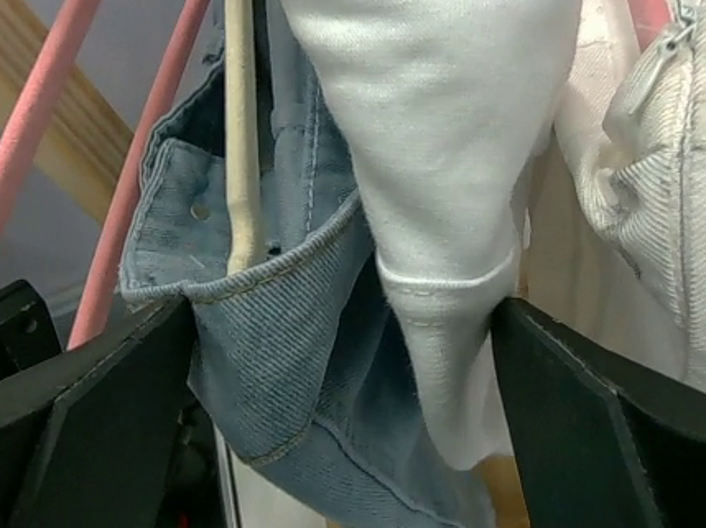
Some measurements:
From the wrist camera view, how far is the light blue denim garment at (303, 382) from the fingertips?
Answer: Distance is 2.0 cm.
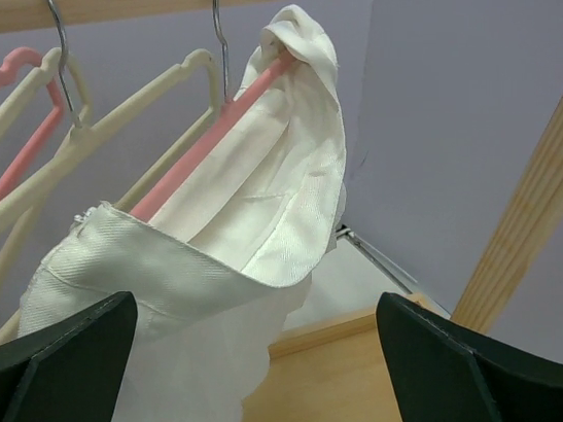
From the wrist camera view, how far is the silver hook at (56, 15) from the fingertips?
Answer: Distance is 14.2 cm.
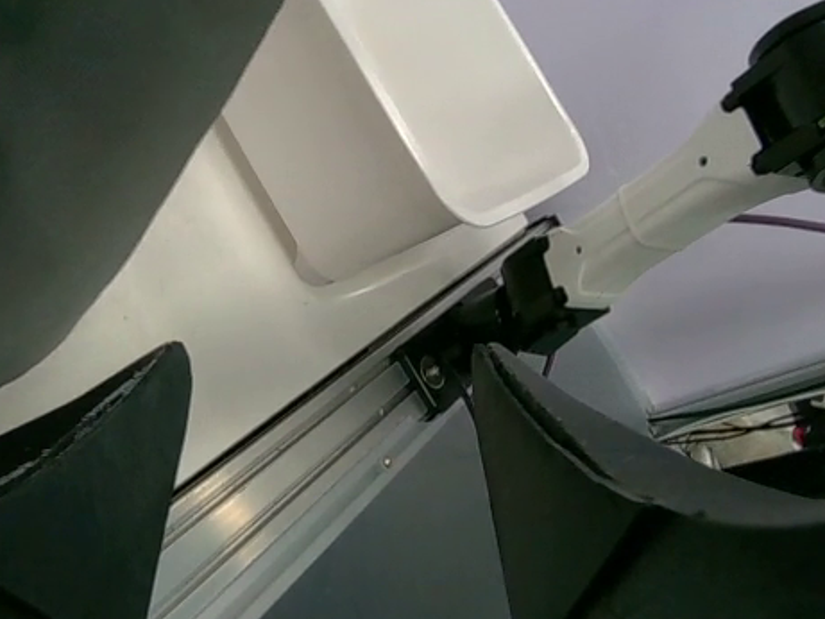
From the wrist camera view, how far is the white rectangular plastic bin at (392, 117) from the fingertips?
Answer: Distance is 32.5 cm.
